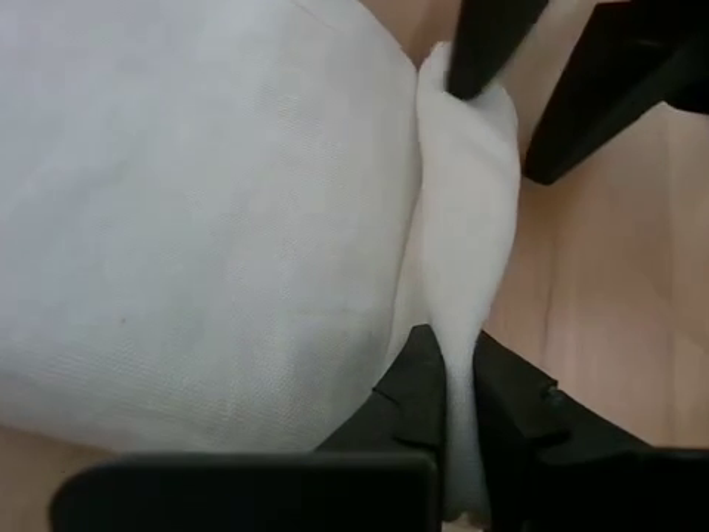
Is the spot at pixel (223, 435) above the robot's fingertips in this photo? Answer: no
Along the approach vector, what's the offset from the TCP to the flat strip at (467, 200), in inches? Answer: 0.7 inches
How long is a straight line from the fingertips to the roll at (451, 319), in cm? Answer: 1.3 centimetres
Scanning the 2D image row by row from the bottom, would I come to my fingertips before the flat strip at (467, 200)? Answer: yes
